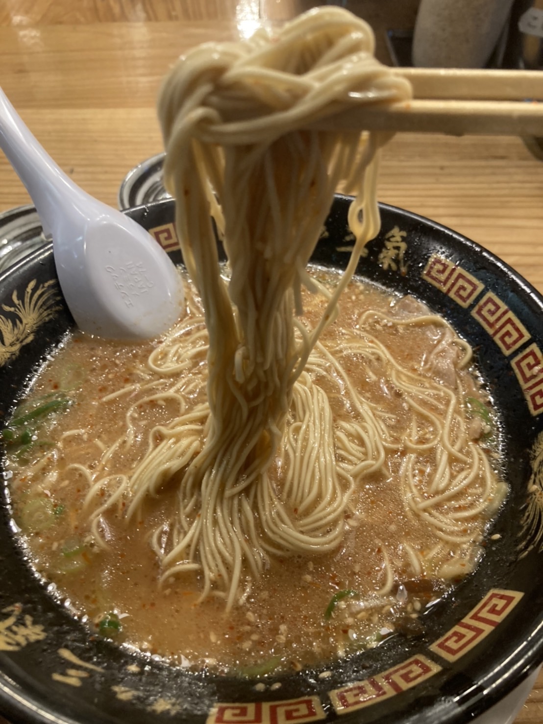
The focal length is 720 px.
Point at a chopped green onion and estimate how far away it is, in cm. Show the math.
Position in the image: (39, 411)
Edge pixels: (9, 425), (69, 399)
Size in the image = sqrt((69 - 9)**2 + (425 - 399)**2) = 65 px
Real size ~ 2.3 cm
Depth = focal length * real size / size in the image = 720 * 2.3 / 65 = 25.5 cm
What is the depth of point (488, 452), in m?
0.249
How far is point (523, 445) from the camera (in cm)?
24.2
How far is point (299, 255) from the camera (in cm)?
17.7
